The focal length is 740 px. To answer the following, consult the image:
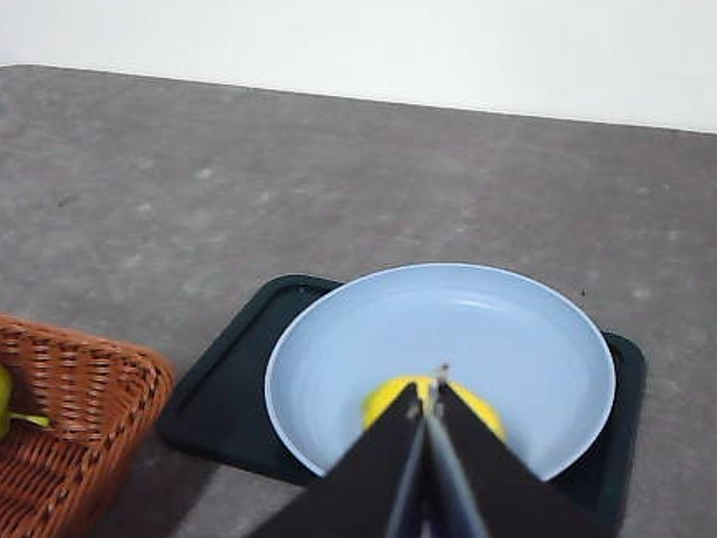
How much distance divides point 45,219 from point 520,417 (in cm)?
45.3

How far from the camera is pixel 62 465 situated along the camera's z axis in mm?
425

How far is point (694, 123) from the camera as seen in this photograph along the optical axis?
2.324ft

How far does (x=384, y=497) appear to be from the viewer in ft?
0.294

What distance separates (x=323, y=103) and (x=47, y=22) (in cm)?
36.6

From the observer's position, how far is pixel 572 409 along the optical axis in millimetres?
413

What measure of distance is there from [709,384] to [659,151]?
1.021 feet

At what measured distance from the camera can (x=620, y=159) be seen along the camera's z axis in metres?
0.675

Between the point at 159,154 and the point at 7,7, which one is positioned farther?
the point at 7,7

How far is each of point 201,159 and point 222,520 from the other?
422 millimetres

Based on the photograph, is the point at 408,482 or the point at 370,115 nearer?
the point at 408,482

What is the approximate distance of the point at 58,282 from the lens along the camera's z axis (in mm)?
590

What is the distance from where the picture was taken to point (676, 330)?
0.481 metres

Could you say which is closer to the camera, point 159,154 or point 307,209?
point 307,209

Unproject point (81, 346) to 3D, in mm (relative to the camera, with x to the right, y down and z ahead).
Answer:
(-150, 42, 426)

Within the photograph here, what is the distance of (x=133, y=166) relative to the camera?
0.739 meters

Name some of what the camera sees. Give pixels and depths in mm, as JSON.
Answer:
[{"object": "plate", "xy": [530, 343], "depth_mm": 461}]

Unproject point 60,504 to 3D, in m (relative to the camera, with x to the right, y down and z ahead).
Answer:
(-0.131, 0.104, 0.346)
